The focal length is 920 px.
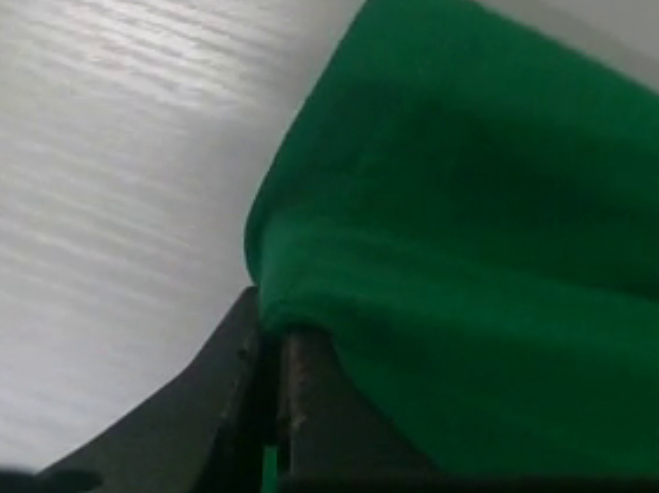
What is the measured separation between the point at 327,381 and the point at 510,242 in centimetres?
8.4

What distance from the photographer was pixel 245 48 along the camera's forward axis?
0.18 meters

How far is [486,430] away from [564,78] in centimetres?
7.2

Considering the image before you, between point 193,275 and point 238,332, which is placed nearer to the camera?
point 238,332

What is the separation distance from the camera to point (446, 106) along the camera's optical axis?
167 mm

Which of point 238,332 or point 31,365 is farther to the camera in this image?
point 31,365

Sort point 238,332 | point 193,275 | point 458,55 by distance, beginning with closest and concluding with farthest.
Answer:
point 238,332, point 458,55, point 193,275

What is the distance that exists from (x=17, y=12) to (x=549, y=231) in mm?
112

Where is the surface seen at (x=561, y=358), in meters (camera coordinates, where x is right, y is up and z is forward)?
(0.045, -0.022, 0.182)

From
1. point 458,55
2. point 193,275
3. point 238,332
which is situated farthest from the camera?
point 193,275

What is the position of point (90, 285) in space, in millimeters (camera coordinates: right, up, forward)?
(-50, -8, 192)

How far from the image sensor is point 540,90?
0.552 ft

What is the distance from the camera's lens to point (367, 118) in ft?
0.56

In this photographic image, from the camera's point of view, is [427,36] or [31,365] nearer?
[427,36]

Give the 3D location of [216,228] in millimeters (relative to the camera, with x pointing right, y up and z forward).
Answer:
(-23, 4, 188)

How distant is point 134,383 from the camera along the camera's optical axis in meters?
0.20

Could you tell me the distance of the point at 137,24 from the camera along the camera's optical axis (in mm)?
178

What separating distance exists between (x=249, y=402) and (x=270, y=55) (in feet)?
0.32

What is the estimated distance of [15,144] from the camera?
0.18 meters

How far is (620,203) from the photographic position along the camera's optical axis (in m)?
0.17

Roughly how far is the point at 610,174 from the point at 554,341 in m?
0.03

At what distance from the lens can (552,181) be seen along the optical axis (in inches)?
6.76

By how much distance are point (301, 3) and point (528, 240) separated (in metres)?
0.06
